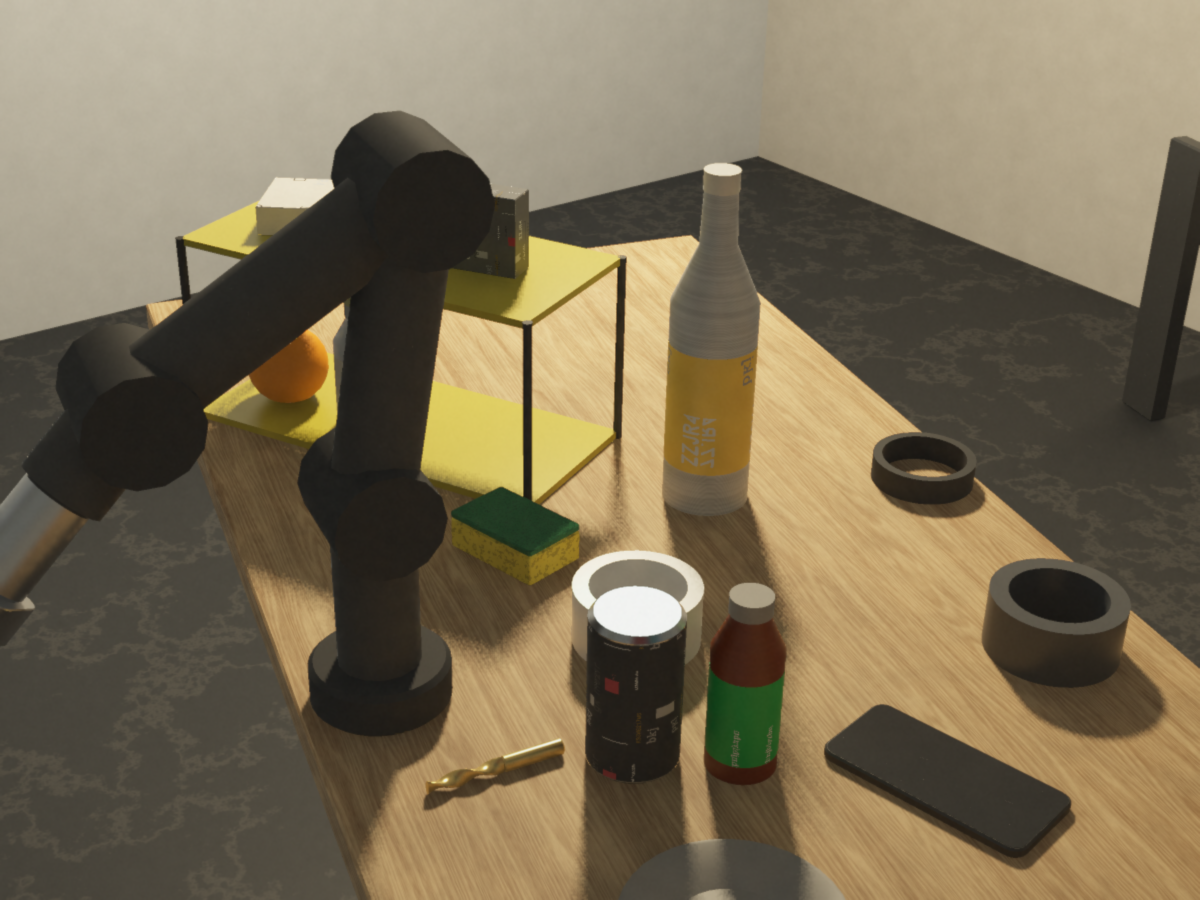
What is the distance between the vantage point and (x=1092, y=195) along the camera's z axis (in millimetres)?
3910

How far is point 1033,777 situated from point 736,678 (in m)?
0.222

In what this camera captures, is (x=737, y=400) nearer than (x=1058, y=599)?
No

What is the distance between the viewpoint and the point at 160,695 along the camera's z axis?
2.527 m

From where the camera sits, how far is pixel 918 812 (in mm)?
1125

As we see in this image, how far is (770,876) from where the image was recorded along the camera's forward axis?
1.053 meters

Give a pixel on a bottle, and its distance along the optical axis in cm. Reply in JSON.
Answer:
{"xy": [745, 689], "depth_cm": 110.8}

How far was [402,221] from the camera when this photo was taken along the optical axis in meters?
1.019

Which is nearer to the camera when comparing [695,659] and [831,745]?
[831,745]

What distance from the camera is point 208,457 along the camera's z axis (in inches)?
60.53

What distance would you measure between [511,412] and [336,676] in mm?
478

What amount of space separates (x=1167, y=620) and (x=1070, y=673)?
5.321 feet

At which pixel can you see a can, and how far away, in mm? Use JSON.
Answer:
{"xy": [634, 684], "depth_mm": 1100}

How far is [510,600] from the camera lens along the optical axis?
4.396 feet

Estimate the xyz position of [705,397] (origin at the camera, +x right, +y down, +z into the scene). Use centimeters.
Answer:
(8.8, -4.4, 140.8)

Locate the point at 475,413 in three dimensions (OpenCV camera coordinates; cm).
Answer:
(-11.9, -3.5, 160.9)

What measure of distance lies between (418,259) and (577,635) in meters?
0.362

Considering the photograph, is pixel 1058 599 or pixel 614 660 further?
pixel 1058 599

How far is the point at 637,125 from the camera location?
14.704 ft
